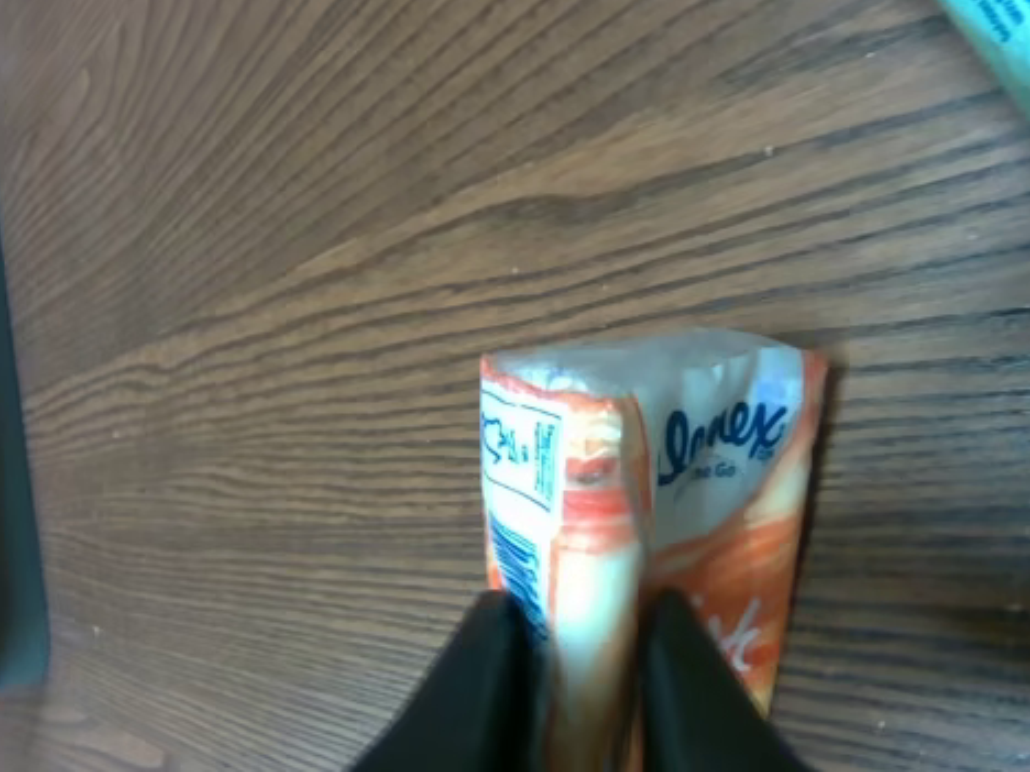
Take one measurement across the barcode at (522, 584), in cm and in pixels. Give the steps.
Actual size ≈ 1.2 cm
Edge pixels: (511, 531), (534, 634)
Size in the image = √((534 − 511)² + (634 − 531)²) = 106 px
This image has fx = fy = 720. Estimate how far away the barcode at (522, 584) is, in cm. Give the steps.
Distance from the camera = focal length × actual size ÷ size in the image = 720 × 1.2 ÷ 106 = 8.2 cm
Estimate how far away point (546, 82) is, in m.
0.143
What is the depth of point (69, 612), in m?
0.355
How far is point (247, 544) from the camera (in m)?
0.232
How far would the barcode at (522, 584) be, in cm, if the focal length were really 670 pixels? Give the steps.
Distance from the camera = focal length × actual size ÷ size in the image = 670 × 1.2 ÷ 106 = 7.6 cm
